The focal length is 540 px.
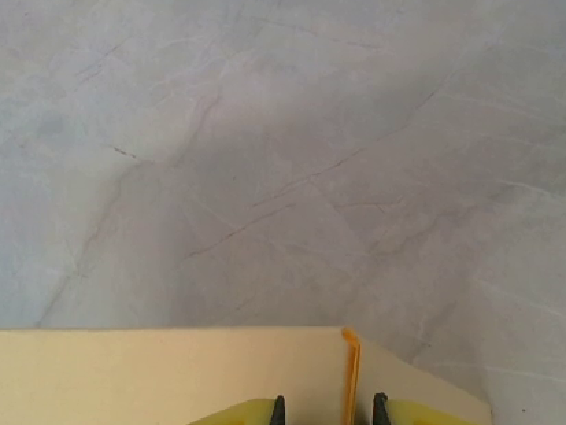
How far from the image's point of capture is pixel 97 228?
28.8 centimetres

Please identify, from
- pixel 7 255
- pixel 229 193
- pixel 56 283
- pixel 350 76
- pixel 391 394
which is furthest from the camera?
pixel 7 255

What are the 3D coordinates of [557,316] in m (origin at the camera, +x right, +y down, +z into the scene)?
(0.084, 0.032, 0.159)

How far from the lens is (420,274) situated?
186 millimetres

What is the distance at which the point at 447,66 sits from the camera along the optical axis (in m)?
0.19

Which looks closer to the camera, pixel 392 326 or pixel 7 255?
pixel 392 326

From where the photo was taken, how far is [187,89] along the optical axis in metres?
0.26

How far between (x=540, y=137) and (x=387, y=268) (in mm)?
68

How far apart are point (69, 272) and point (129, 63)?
116 mm

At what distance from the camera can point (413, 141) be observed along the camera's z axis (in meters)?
0.19

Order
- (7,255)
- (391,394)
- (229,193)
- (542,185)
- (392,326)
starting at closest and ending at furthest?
(391,394)
(542,185)
(392,326)
(229,193)
(7,255)

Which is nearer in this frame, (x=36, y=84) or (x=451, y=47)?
(x=451, y=47)

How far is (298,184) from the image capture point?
22.0cm

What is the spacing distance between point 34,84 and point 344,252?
23.8cm

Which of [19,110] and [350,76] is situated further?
[19,110]

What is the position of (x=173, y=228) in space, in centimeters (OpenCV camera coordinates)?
(-5.1, 0.7, 25.7)

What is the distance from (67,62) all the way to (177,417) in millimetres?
269

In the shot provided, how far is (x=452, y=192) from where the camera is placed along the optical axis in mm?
182

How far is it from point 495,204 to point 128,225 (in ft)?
0.59

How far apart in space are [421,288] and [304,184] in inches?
2.51

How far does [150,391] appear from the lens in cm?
11.3

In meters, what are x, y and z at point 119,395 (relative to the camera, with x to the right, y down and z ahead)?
(-0.035, 0.039, 0.117)

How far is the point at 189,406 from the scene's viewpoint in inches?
4.18
